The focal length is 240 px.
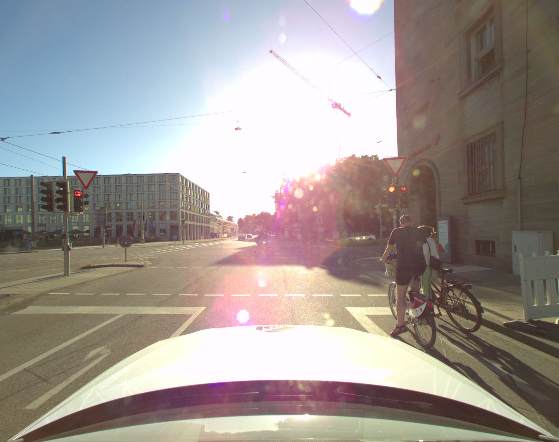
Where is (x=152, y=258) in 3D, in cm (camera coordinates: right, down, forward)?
(-832, 245, 1545)

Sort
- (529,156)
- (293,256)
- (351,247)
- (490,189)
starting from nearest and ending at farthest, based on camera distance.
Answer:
(529,156) → (490,189) → (293,256) → (351,247)

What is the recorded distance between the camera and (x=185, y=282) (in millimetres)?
7743

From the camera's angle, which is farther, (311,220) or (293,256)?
(311,220)

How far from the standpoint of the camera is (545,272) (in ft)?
12.4

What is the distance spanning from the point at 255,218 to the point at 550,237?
71182mm

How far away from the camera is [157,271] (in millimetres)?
9858

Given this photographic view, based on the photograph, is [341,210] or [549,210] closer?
[549,210]

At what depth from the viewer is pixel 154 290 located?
21.6 ft

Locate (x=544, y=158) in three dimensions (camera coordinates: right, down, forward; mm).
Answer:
(7258, -1684, 6978)

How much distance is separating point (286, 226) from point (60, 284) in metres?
60.2

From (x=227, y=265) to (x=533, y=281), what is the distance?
10.7 meters

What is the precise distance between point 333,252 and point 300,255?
2.94 metres

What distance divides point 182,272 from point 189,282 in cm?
193

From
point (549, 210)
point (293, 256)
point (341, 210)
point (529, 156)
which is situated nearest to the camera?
point (549, 210)

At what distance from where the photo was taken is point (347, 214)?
1719 inches

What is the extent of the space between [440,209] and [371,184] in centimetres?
3527

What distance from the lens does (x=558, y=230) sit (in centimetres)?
657

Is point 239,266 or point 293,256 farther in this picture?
point 293,256

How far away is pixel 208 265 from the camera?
39.6 ft

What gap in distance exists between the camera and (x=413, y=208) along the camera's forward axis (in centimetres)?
1385

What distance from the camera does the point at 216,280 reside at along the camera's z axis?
8.04 metres

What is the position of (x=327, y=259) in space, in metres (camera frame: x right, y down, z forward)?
(2.85, 2.32, 14.57)
